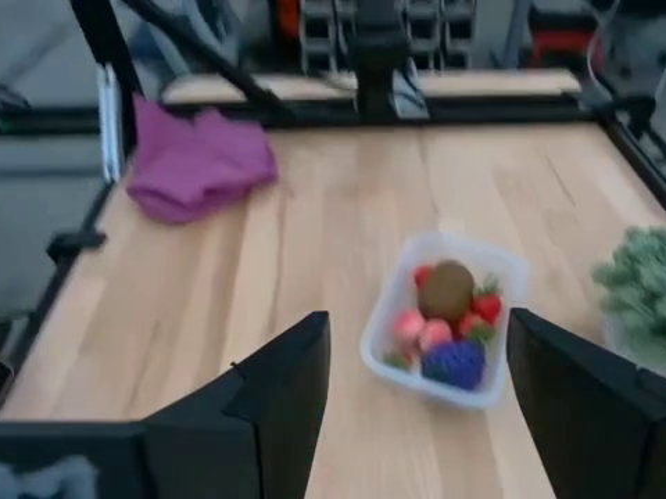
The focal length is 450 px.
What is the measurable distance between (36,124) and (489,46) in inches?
114.17

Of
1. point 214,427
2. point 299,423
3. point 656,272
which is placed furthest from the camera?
point 656,272

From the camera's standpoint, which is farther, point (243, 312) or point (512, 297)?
point (243, 312)

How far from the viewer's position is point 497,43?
293.8 centimetres

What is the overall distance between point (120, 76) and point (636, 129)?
79.9cm

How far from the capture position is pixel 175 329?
0.461m

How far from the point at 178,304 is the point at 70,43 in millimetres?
3410

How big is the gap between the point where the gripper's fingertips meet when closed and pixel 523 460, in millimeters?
316

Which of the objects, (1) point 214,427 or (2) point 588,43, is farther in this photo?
(2) point 588,43

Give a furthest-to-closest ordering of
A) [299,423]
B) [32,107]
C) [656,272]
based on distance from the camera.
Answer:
[32,107] > [656,272] > [299,423]

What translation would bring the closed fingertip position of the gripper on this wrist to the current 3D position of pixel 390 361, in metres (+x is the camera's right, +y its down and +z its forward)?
(0.032, 0.083, 0.298)

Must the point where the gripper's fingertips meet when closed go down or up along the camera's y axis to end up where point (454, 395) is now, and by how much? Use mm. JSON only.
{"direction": "down", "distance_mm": 93}

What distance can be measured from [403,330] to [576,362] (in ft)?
1.148

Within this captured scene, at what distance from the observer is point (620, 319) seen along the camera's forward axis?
0.344m

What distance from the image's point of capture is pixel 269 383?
6.9 cm

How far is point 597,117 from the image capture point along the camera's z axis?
68.3cm

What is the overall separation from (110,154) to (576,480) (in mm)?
684

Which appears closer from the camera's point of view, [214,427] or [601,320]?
[214,427]

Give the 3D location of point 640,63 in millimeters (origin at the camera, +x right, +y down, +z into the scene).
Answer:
(2046, -1245, 2793)

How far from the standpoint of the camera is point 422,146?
2.193 feet

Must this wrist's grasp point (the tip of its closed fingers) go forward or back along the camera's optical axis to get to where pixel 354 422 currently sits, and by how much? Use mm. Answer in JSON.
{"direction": "forward", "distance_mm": 275}

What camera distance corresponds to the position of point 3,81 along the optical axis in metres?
2.782

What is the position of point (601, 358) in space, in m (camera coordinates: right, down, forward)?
(0.047, 0.019, 0.073)

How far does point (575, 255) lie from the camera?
498 mm

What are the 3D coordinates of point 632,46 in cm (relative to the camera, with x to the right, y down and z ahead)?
(208.1, -141.8, 292.6)

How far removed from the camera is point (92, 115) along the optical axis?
735mm

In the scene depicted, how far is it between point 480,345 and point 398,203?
24.3 cm
